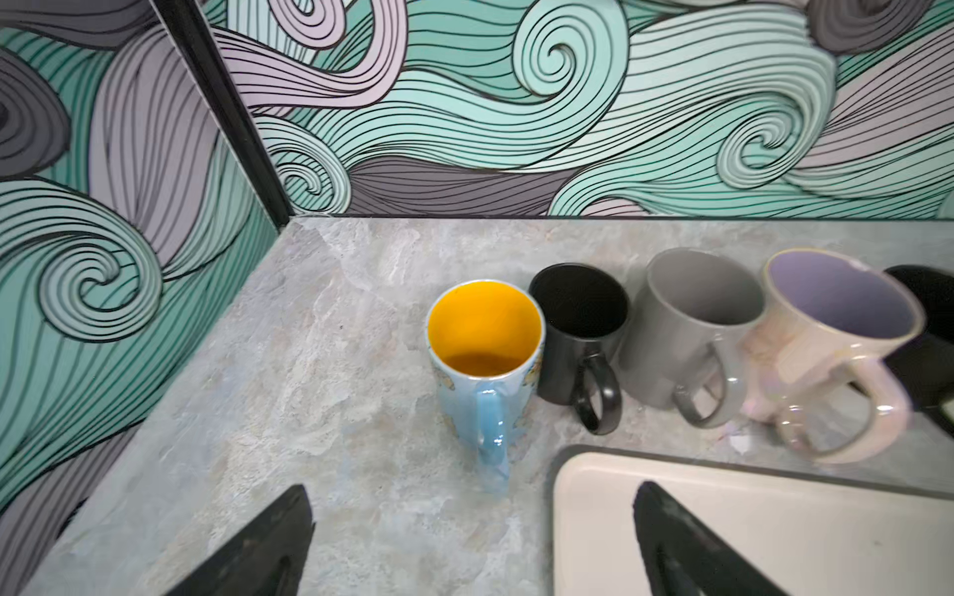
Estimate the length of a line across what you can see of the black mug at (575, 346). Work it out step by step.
Actual span ≈ 11.9 cm
Edges: (571, 405), (581, 264)
Apparent span = √((581 - 571)² + (405 - 264)²) = 141 px
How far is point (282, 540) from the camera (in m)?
0.08
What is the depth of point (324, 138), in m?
0.50
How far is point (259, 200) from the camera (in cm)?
53.6
